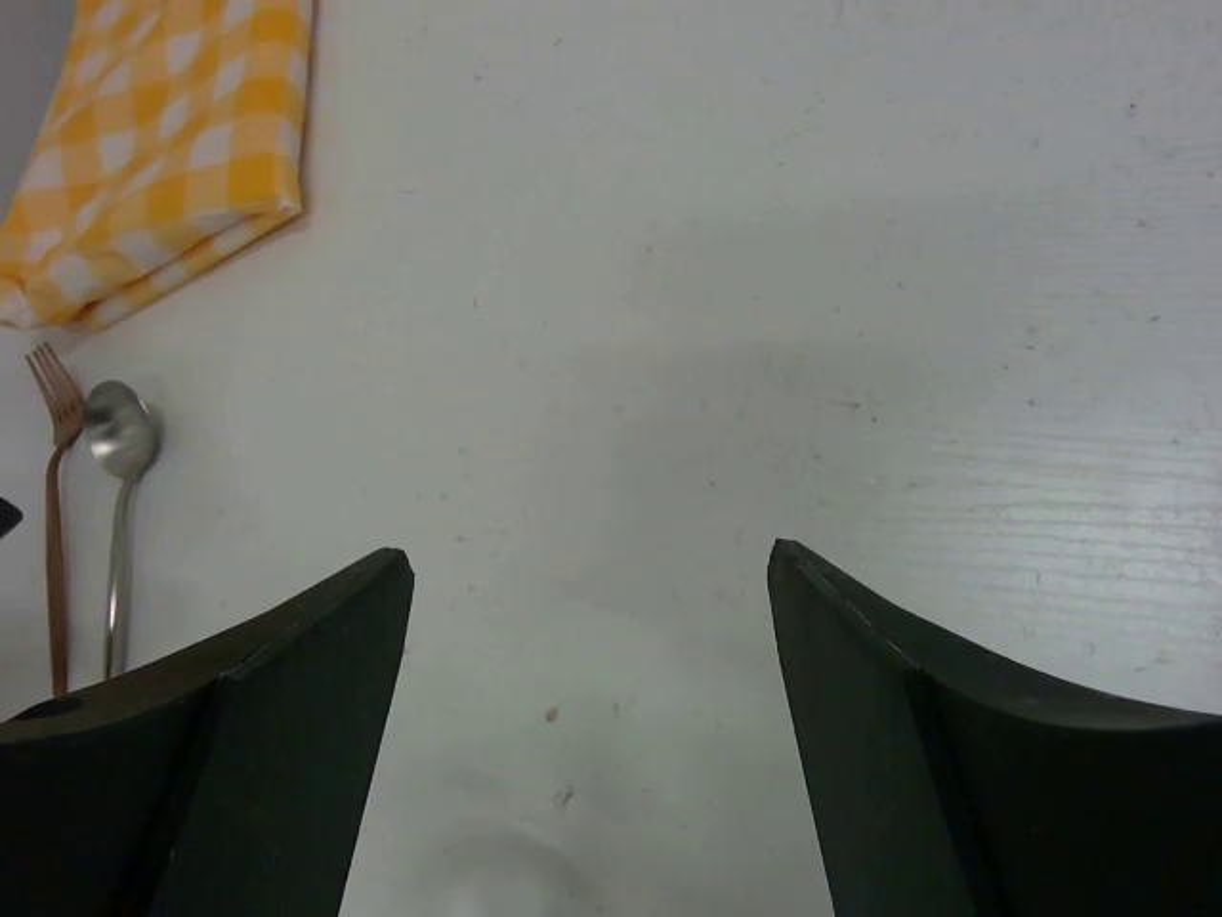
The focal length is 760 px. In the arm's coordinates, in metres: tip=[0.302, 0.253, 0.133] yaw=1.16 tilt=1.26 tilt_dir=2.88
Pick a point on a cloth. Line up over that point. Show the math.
Cloth: pixel (167, 151)
Spot straight below the gripper: (745, 629)
Offset right in the image ≈ -0.294 m
Offset up in the image ≈ 0.273 m
Image right, in the arm's axes = (cos(yaw), sin(yaw)) = (cos(1.16), sin(1.16)) = (0.399, 0.917)
Image up, in the arm's axes = (-sin(yaw), cos(yaw)) = (-0.917, 0.399)
Move = offset right × image right + offset up × image up = -0.294 × (0.399, 0.917) + 0.273 × (-0.917, 0.399) = (-0.368, -0.161) m
Goal = tip + move = (0.302, 0.253) + (-0.368, -0.161) = (-0.066, 0.092) m
Distance to move = √((-0.368)² + (-0.161)²) = 0.402 m
Lined up before the move (within 0.02 m)? 0.402 ≥ 0.02, so no
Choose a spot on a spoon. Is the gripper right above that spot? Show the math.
Spoon: pixel (121, 425)
Spot straight below the gripper: (745, 629)
Offset right in the image ≈ -0.312 m
Offset up in the image ≈ 0.120 m
Image right, in the arm's axes = (cos(yaw), sin(yaw)) = (cos(1.16), sin(1.16)) = (0.399, 0.917)
Image up, in the arm's axes = (-sin(yaw), cos(yaw)) = (-0.917, 0.399)
Move = offset right × image right + offset up × image up = -0.312 × (0.399, 0.917) + 0.120 × (-0.917, 0.399) = (-0.235, -0.238) m
Goal = tip + move = (0.302, 0.253) + (-0.235, -0.238) = (0.067, 0.015) m
Distance to move = √((-0.235)² + (-0.238)²) = 0.334 m
Lined up (within 0.02 m)? 0.334 ≥ 0.02, so no
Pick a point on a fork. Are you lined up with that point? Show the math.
Fork: pixel (58, 386)
Spot straight below the gripper: (745, 629)
Offset right in the image ≈ -0.401 m
Offset up in the image ≈ 0.166 m
Image right, in the arm's axes = (cos(yaw), sin(yaw)) = (cos(1.16), sin(1.16)) = (0.399, 0.917)
Image up, in the arm's axes = (-sin(yaw), cos(yaw)) = (-0.917, 0.399)
Move = offset right × image right + offset up × image up = -0.401 × (0.399, 0.917) + 0.166 × (-0.917, 0.399) = (-0.312, -0.301) m
Goal = tip + move = (0.302, 0.253) + (-0.312, -0.301) = (-0.010, -0.048) m
Distance to move = √((-0.312)² + (-0.301)²) = 0.434 m
Lined up (within 0.02 m)? 0.434 ≥ 0.02, so no
